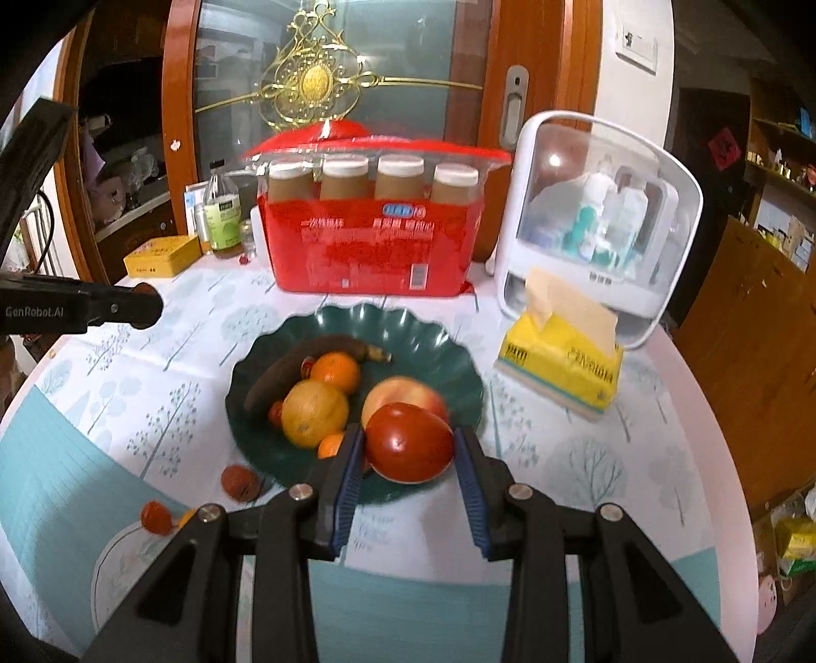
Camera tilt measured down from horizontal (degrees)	38
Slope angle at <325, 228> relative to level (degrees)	85
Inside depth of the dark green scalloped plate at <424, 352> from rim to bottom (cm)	1.8
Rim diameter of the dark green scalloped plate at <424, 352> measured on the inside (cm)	22.9
